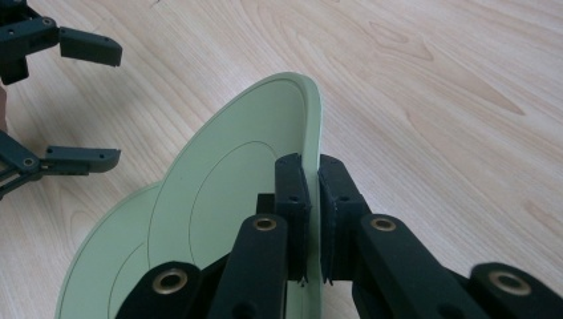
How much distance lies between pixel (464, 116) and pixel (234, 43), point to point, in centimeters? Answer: 19.4 centimeters.
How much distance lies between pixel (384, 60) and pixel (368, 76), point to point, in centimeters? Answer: 1.9 centimeters.
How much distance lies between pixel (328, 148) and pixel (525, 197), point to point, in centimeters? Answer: 12.4 centimeters.
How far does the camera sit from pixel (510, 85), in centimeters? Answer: 20.3 centimeters.
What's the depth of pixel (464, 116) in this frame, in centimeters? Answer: 20.0 centimeters.
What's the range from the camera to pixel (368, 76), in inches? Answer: 8.8 inches.
